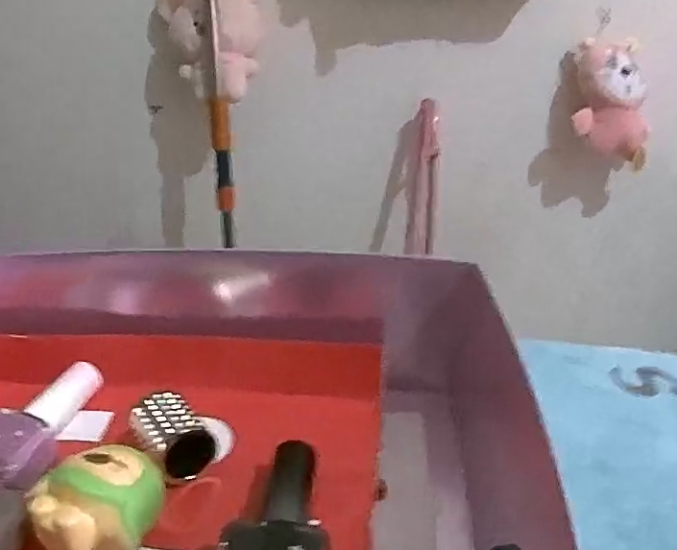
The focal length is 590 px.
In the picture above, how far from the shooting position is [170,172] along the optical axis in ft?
3.890

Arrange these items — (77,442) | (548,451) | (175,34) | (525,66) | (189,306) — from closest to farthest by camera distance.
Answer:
(548,451)
(77,442)
(189,306)
(175,34)
(525,66)

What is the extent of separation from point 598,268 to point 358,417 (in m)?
1.151

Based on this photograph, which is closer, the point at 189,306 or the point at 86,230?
the point at 189,306

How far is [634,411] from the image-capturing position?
0.883 ft

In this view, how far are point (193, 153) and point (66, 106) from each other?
297 millimetres

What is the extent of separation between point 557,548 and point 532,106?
1.117 meters

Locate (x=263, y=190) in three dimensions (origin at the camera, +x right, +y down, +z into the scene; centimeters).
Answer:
(-14.9, -17.5, 119.8)

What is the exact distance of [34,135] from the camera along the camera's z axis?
114.8cm

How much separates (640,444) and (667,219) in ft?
3.717

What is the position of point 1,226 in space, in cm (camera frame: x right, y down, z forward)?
(-78.9, -14.4, 123.9)

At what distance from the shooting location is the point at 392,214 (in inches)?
47.62

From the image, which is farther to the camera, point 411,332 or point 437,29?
point 437,29

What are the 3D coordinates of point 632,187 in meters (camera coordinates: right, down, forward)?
(0.640, -0.210, 1.159)

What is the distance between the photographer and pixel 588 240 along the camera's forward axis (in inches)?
47.71

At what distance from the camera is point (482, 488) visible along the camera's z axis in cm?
19.5

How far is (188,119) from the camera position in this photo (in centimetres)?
113.8

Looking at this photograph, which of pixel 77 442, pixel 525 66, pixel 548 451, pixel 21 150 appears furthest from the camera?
pixel 21 150

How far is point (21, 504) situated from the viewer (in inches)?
6.89

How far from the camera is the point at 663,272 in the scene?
1.230m

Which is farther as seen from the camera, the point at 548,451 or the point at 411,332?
the point at 411,332

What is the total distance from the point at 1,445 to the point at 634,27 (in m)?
1.258

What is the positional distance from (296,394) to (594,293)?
46.38 inches
